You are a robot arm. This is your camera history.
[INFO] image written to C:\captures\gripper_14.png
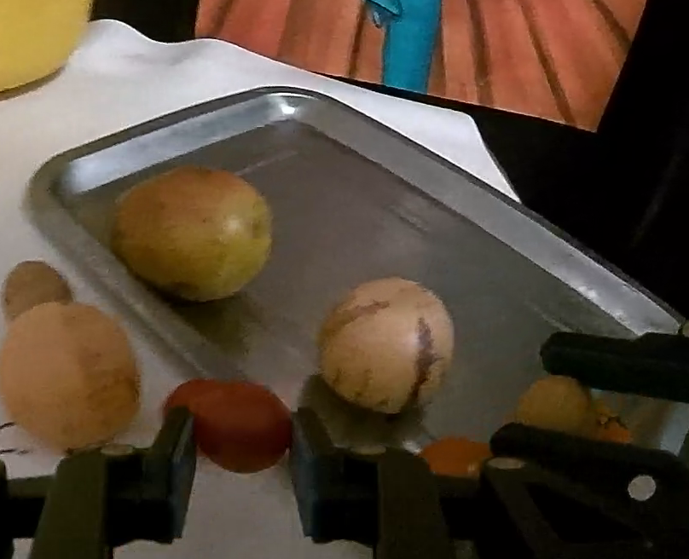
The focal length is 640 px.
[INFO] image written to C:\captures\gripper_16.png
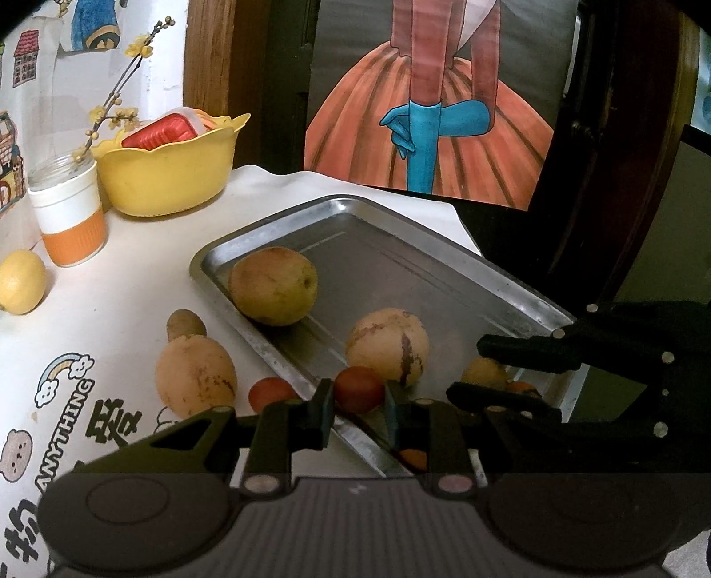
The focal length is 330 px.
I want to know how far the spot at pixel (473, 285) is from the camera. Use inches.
10.8 inches
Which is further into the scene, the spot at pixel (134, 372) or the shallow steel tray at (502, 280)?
The shallow steel tray at (502, 280)
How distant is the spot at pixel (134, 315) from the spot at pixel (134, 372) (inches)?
2.3 inches
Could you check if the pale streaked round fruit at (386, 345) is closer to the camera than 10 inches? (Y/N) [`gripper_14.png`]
Y
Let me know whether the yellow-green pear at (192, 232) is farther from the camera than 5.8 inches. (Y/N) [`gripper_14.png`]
Y
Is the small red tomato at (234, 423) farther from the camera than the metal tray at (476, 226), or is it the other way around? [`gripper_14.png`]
The metal tray
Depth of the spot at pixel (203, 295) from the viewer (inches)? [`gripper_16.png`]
9.4 inches
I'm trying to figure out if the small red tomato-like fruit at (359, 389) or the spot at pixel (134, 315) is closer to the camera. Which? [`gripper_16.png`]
The small red tomato-like fruit at (359, 389)
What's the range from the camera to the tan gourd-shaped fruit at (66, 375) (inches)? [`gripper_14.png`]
6.4 inches
